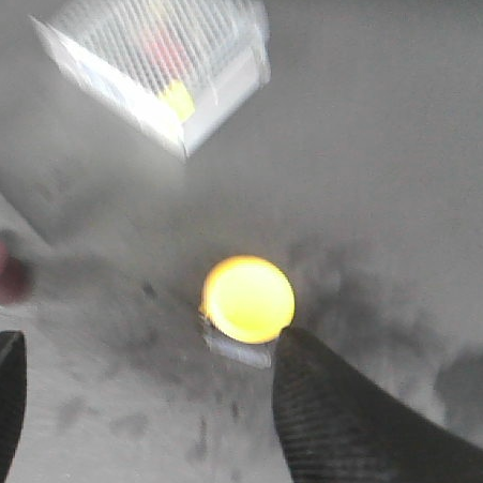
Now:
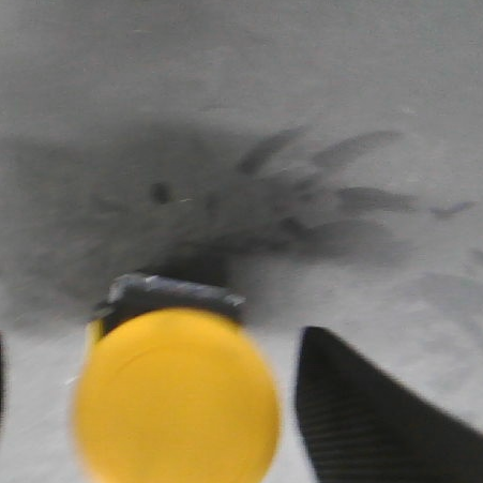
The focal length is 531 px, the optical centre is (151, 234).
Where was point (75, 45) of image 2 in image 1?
[205, 182]
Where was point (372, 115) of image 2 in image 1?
[361, 228]
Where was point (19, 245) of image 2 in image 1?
[163, 275]
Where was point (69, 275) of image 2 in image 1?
[187, 294]
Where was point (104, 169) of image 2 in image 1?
[213, 241]
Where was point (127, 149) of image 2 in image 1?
[227, 232]
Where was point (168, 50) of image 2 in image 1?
[253, 188]
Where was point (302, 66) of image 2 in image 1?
[323, 201]
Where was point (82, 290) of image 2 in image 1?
[194, 303]
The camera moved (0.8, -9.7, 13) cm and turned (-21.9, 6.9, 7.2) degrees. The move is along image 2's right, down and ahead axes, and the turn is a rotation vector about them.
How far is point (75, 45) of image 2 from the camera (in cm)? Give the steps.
Same point in image 1: (205, 182)
Lens distortion: small
Corrected for the turn = (205, 182) rotated by (21.9, -6.9, -7.2) degrees = (121, -44)
Parallax in y = -44 - 45 = -89 px
Pixels from centre = -44 - 234 = -278 px
Depth = (focal length · move down - pixels from centre · move ahead) / parallax = (531 · (-9.7) - (-278) · 13) / (-89) = (-5150.7 - (-3614)) / (-89) = -1536.7 / (-89) = 17.3 cm
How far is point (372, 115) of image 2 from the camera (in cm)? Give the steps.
Same point in image 1: (361, 228)
Lens distortion: small
Corrected for the turn = (361, 228) rotated by (21.9, -6.9, -7.2) degrees = (289, -6)
Parallax in y = -6 - 115 = -121 px
Pixels from centre = -6 - 234 = -240 px
Depth = (focal length · move down - pixels from centre · move ahead) / parallax = (531 · (-9.7) - (-240) · 13) / (-121) = (-5150.7 - (-3120)) / (-121) = -2030.7 / (-121) = 16.8 cm
